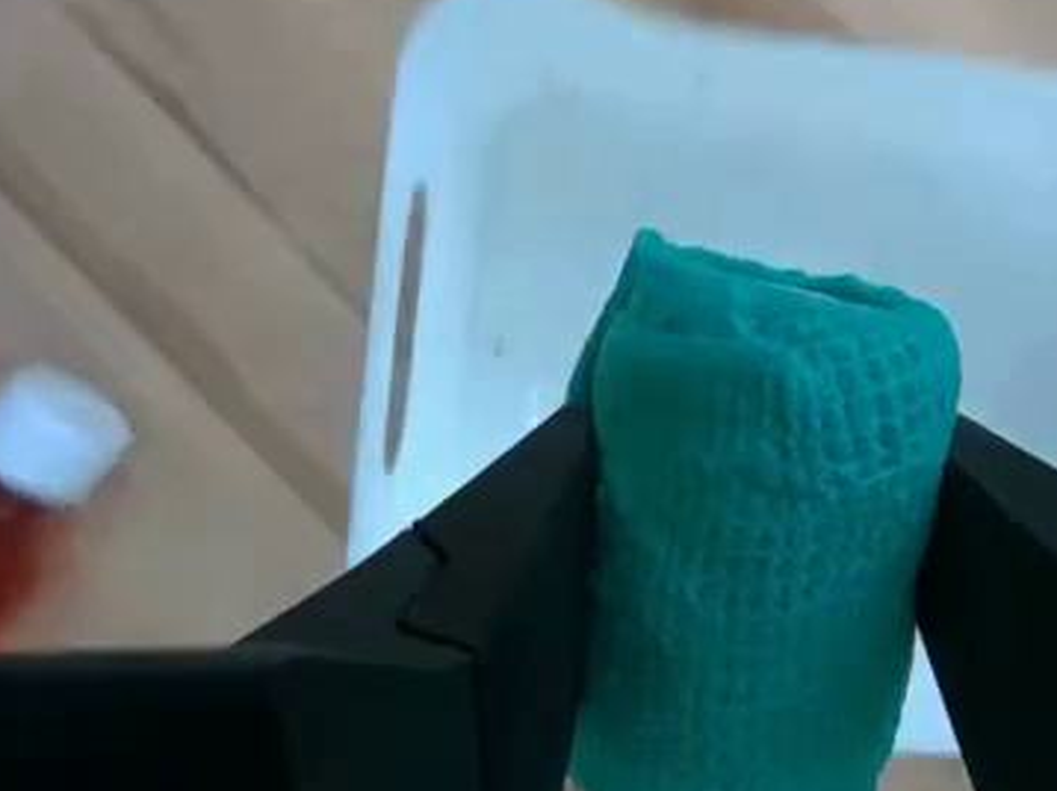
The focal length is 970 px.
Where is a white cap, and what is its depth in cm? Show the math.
Pixel: (51, 435)
Edges: (10, 487), (90, 384)
Size in the image = √((90 − 10)² + (487 − 384)²) = 130 px
True size ≈ 3.0 cm
Depth = focal length × true size / size in the image = 970 × 3.0 / 130 = 22.4 cm
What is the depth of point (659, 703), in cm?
8.9
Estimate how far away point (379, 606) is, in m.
0.063
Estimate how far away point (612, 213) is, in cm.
25.1
